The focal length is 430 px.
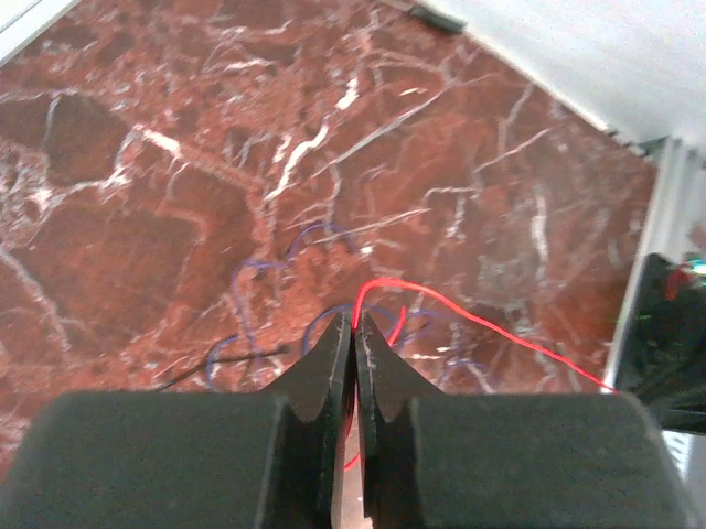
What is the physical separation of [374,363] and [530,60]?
63.5 centimetres

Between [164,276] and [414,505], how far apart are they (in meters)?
0.401

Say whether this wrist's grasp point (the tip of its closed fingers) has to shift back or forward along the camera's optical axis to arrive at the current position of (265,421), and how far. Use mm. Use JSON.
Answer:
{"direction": "back", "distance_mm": 117}

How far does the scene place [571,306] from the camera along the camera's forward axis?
1.663 ft

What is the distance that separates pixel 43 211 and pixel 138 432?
1.432 ft

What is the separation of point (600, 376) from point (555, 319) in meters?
0.084

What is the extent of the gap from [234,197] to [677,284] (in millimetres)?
559

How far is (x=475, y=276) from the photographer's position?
0.482m

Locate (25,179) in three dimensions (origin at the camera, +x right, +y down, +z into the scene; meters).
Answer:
(-0.293, -0.077, 0.381)

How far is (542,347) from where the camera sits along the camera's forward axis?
0.481 metres

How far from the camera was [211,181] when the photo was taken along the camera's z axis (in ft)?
1.404

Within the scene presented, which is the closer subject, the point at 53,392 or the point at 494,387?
the point at 53,392

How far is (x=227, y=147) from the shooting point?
1.451 feet

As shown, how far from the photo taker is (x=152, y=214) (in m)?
0.404

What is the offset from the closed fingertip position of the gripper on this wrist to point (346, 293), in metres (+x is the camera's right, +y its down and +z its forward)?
(-0.001, 0.010, 0.286)

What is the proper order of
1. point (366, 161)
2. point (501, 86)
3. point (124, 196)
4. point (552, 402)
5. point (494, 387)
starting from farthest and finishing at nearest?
point (501, 86), point (366, 161), point (494, 387), point (124, 196), point (552, 402)

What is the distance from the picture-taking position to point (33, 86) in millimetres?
404

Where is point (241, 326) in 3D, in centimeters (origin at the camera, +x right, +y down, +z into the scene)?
(-10.5, 5.6, 39.9)

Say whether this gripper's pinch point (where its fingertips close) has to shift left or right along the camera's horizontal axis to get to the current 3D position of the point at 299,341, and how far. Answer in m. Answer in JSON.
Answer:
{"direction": "left", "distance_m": 0.046}

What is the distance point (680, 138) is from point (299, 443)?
797 mm

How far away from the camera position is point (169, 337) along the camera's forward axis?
1.247 ft

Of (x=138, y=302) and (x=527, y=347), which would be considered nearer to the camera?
(x=138, y=302)

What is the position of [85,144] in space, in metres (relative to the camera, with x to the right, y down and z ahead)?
(-0.254, -0.114, 0.403)

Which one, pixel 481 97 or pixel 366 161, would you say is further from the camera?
pixel 481 97

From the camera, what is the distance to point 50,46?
418mm

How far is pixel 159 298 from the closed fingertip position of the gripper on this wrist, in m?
0.291

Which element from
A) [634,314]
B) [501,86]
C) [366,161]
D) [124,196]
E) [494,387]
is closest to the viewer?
[124,196]
